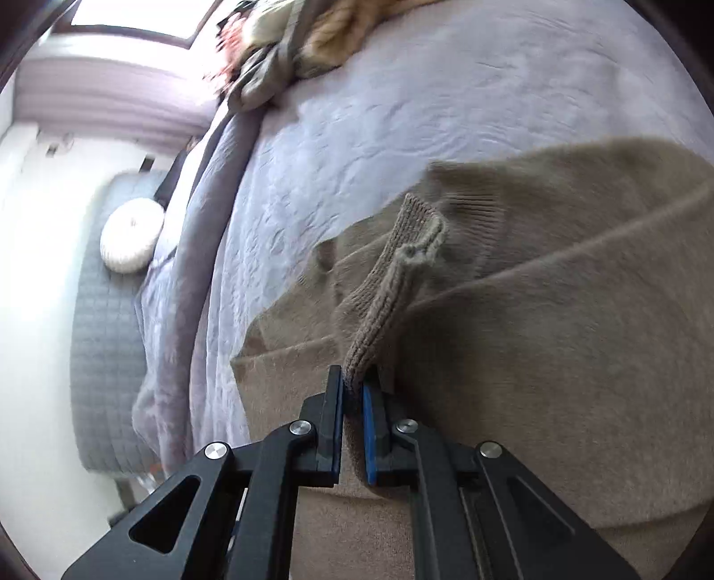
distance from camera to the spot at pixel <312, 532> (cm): 18.9
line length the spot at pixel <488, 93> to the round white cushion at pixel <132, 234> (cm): 137.5
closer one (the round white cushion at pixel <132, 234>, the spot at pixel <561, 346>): spot at pixel <561, 346>
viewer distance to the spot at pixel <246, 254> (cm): 33.6
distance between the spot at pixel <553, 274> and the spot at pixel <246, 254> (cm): 33.1
